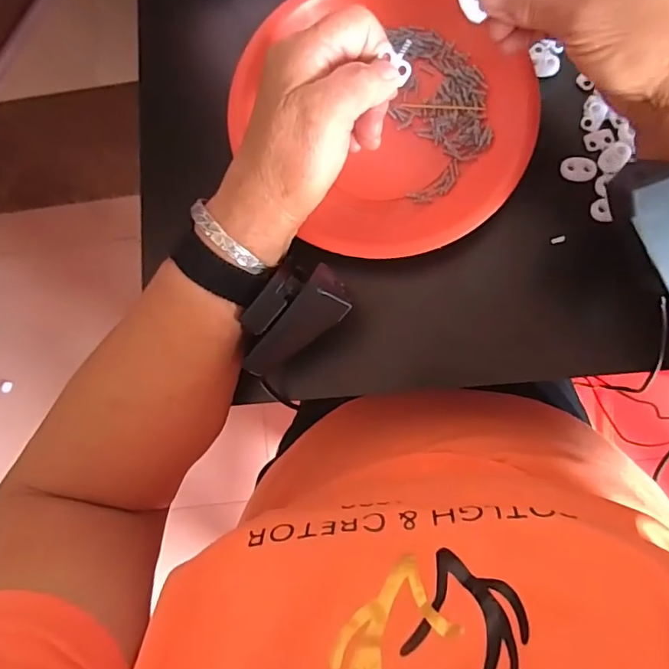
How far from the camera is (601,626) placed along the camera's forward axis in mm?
187

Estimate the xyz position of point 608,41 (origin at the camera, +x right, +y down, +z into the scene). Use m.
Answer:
(0.127, -0.135, 0.221)

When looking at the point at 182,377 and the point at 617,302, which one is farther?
the point at 617,302

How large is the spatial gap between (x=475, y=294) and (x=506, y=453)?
4.72 inches

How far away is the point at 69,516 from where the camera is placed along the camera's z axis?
0.951ft

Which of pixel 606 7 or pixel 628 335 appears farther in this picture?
pixel 628 335

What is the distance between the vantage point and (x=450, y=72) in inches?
13.38

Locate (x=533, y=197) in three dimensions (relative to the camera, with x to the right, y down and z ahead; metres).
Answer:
(0.142, -0.098, 0.348)

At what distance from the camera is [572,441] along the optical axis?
1.198 feet

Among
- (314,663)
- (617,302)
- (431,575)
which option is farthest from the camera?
(617,302)

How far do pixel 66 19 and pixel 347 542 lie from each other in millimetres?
1591

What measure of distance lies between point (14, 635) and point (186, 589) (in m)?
0.07

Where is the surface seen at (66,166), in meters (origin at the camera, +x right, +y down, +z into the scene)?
(-0.652, -0.413, 1.287)

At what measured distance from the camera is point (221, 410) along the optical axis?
32.0cm

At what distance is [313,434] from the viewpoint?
43.4cm

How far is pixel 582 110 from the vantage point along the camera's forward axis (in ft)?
1.06

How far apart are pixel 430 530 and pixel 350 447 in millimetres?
135

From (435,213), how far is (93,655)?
0.29 m

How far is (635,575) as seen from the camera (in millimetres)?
199

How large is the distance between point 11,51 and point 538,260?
148.3 cm

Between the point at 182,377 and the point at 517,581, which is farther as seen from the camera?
the point at 182,377

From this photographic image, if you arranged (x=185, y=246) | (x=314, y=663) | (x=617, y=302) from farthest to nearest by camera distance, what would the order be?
(x=617, y=302)
(x=185, y=246)
(x=314, y=663)

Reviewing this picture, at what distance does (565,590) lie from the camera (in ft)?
0.66
